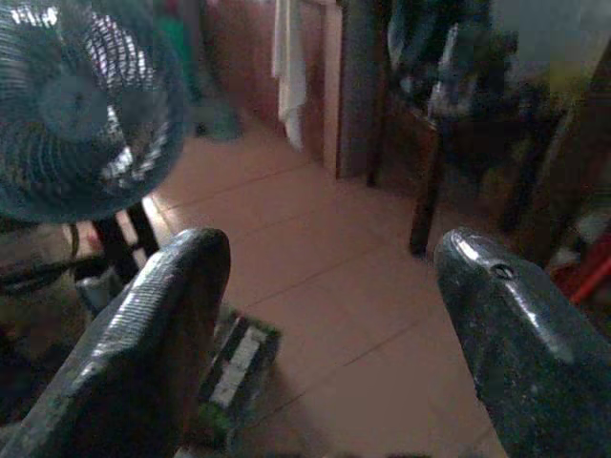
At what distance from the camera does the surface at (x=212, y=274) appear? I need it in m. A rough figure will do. 0.09
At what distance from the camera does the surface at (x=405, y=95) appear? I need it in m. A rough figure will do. 1.04
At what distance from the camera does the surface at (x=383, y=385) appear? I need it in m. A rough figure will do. 0.83
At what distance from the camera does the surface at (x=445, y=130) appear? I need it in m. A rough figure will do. 0.90
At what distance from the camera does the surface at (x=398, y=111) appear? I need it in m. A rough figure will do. 1.10
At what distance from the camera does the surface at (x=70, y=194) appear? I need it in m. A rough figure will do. 0.40
